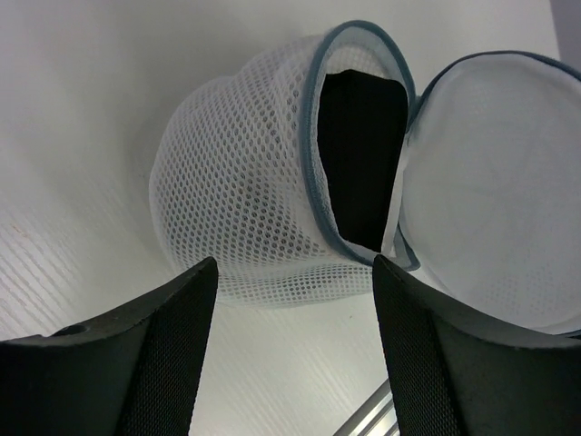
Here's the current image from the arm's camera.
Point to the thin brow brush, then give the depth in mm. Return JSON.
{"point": null, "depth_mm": null}
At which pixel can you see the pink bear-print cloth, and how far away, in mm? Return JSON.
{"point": null, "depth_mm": null}
